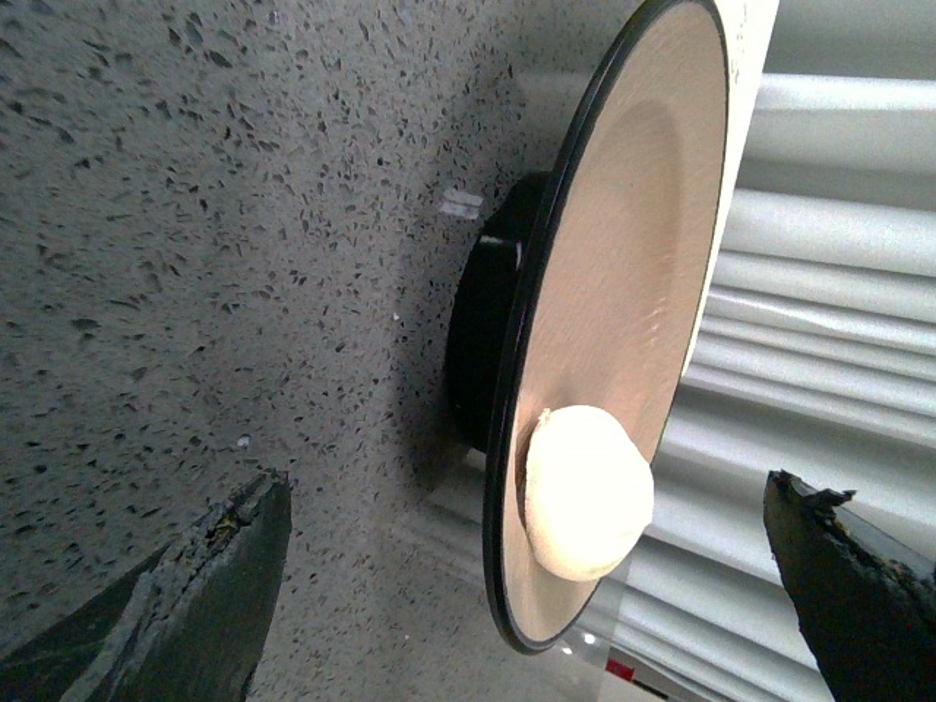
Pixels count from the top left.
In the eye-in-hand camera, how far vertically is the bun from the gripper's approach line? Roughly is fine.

Target offset 5 centimeters down.

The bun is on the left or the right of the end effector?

I'm going with right.

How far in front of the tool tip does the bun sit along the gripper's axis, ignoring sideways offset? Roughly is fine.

Around 6 centimeters forward.

